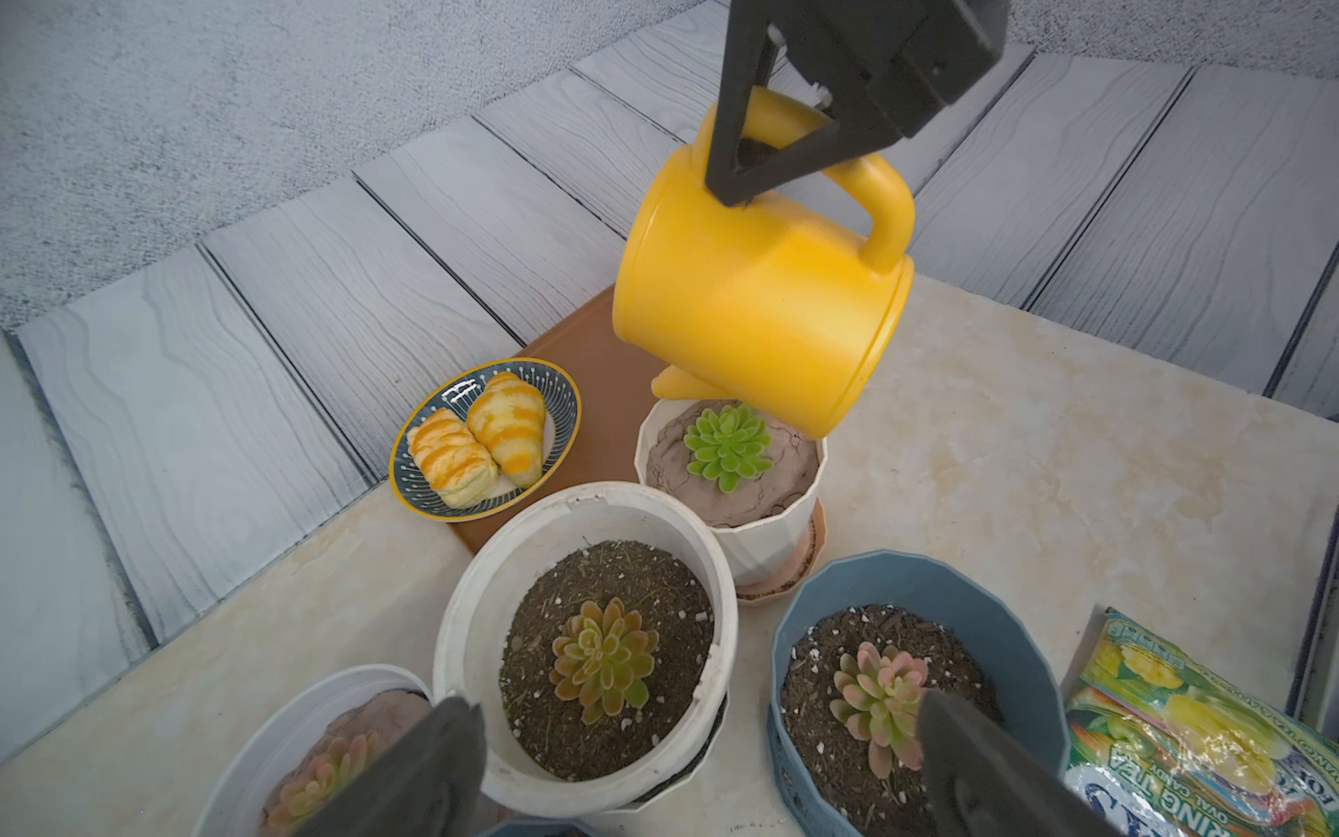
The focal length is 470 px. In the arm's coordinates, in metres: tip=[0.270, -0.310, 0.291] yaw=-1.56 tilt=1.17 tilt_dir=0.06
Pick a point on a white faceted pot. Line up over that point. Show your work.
White faceted pot: pixel (770, 543)
Going straight down, the gripper lands at: (734, 814)
Gap right in the image: about 0.036 m
Gap up in the image: about 0.133 m
Image right, in the arm's axes = (cos(yaw), sin(yaw)) = (cos(-1.56), sin(-1.56)) = (0.011, -1.000)
Image up, in the arm's axes = (-sin(yaw), cos(yaw)) = (1.000, 0.011)
Move = gap right * image right + gap up * image up = 0.036 * (0.011, -1.000) + 0.133 * (1.000, 0.011) = (0.133, -0.035) m
New position = tip + move = (0.270, -0.310) + (0.133, -0.035) = (0.403, -0.345) m
Length of the move = sqrt(0.133^2 + (-0.035)^2) = 0.138 m
Lined up before moving (within 0.02 m)? 0.138 >= 0.02, so no
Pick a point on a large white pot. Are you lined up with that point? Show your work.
Large white pot: pixel (465, 637)
Going straight down, the gripper lands at: (734, 814)
Gap right in the image: about -0.142 m
Gap up in the image: about 0.069 m
Image right, in the arm's axes = (cos(yaw), sin(yaw)) = (cos(-1.56), sin(-1.56)) = (0.011, -1.000)
Image up, in the arm's axes = (-sin(yaw), cos(yaw)) = (1.000, 0.011)
Move = gap right * image right + gap up * image up = -0.142 * (0.011, -1.000) + 0.069 * (1.000, 0.011) = (0.067, 0.143) m
New position = tip + move = (0.270, -0.310) + (0.067, 0.143) = (0.337, -0.167) m
Length of the move = sqrt(0.067^2 + 0.143^2) = 0.158 m
Lined up (within 0.02 m)? 0.158 >= 0.02, so no
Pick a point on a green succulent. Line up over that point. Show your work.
Green succulent: pixel (727, 446)
Going straight down, the gripper lands at: (734, 814)
Gap right in the image: about 0.013 m
Gap up in the image: about 0.184 m
Image right, in the arm's axes = (cos(yaw), sin(yaw)) = (cos(-1.56), sin(-1.56)) = (0.011, -1.000)
Image up, in the arm's axes = (-sin(yaw), cos(yaw)) = (1.000, 0.011)
Move = gap right * image right + gap up * image up = 0.013 * (0.011, -1.000) + 0.184 * (1.000, 0.011) = (0.184, -0.011) m
New position = tip + move = (0.270, -0.310) + (0.184, -0.011) = (0.454, -0.321) m
Length of the move = sqrt(0.184^2 + (-0.011)^2) = 0.184 m
Lined up before moving (within 0.02 m)? 0.184 >= 0.02, so no
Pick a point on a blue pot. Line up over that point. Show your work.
Blue pot: pixel (941, 579)
Going straight down, the gripper lands at: (734, 814)
Gap right in the image: about 0.129 m
Gap up in the image: about 0.094 m
Image right, in the arm's axes = (cos(yaw), sin(yaw)) = (cos(-1.56), sin(-1.56)) = (0.011, -1.000)
Image up, in the arm's axes = (-sin(yaw), cos(yaw)) = (1.000, 0.011)
Move = gap right * image right + gap up * image up = 0.129 * (0.011, -1.000) + 0.094 * (1.000, 0.011) = (0.095, -0.128) m
New position = tip + move = (0.270, -0.310) + (0.095, -0.128) = (0.365, -0.438) m
Length of the move = sqrt(0.095^2 + (-0.128)^2) = 0.159 m
Lined up before moving (within 0.02 m)? 0.159 >= 0.02, so no
